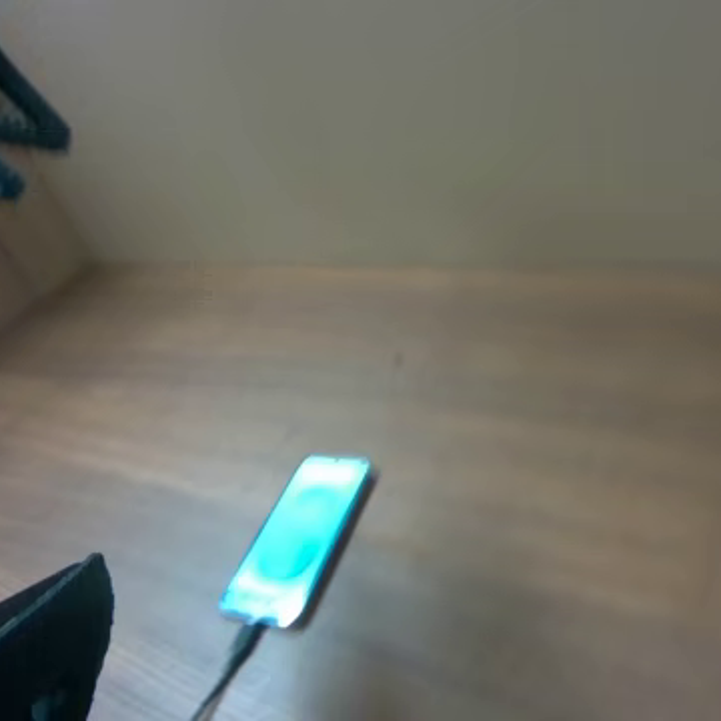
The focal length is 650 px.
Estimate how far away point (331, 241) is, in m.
0.831
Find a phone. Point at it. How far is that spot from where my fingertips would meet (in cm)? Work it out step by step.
Where the fingertips would meet: at (422, 597), depth ~ 9.5 cm
Phone: at (273, 593), depth ~ 46.6 cm
Ahead = object depth - fingertip depth = 46.6 - 9.5 = 37.1 cm
Right of the fingertips ~ -10.8 cm
Down from the fingertips ~ 13.4 cm
Distance = sqrt(ahead**2 + right**2 + down**2) = sqrt(37.1**2 + (-10.8)**2 + 13.4**2) = 40.9 cm
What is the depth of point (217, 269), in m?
0.926
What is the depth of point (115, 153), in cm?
87.8
